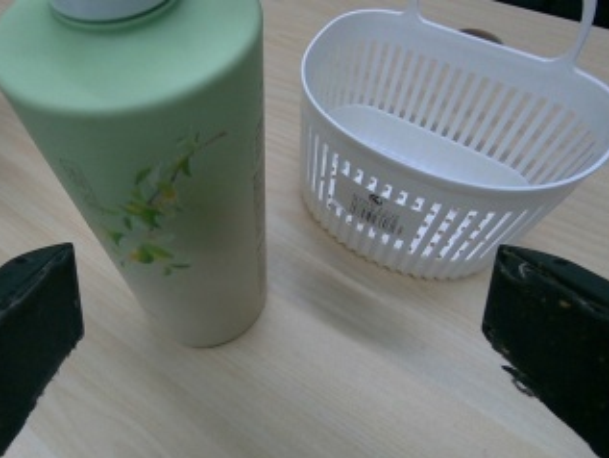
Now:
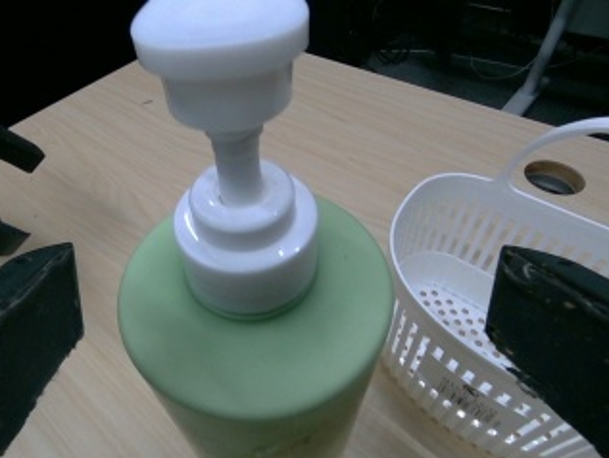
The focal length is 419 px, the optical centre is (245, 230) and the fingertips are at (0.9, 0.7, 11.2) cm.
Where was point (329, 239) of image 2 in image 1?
out of view
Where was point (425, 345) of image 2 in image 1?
[336, 162]
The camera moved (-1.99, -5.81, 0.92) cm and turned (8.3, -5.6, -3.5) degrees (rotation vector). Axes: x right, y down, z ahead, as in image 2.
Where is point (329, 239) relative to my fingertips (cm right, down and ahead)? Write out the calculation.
Same point in image 1: out of view, so can't triangulate
Depth ≈ 11.9 cm
Right of the camera = (x - centre x) × depth / focal length = (329 - 245) × 11.9 / 419 = 2.4 cm
Down from the camera = (y - centre y) × depth / focal length = (239 - 230) × 11.9 / 419 = 0.3 cm
Offset = (right, down, depth) - fingertips = (2.4, 0.3, 11.9) - (0.9, 0.7, 11.2) = (1.5, -0.4, 0.7) cm
Between the fingers? maybe
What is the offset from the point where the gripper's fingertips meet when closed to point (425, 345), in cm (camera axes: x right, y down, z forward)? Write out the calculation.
Same point in image 1: (336, 162)
Lens distortion: small
Without the rotation = (336, 162) rotated by (-8.3, 5.6, 3.5) degrees = (381, 229)
Disparity in y = 229 - 345 = -116 px
Pixels from centre = 229 - 230 = -1 px
Depth = (focal length × move down - pixels from centre × move ahead) / disparity = (419 × (-5.81) - (-1) × 0.92) / (-116) = (-2434.39 - (-0.92)) / (-116) = -2433.47 / (-116) = 21.0 cm
Right of the camera = (x - centre x) × depth / focal length = (425 - 245) × 21.0 / 419 = 9.0 cm
Down from the camera = (y - centre y) × depth / focal length = (345 - 230) × 21.0 / 419 = 5.8 cm
Offset = (right, down, depth) - fingertips = (9.0, 5.8, 21.0) - (0.9, 0.7, 11.2) = (8.1, 5.1, 9.8) cm
Between the fingers? no
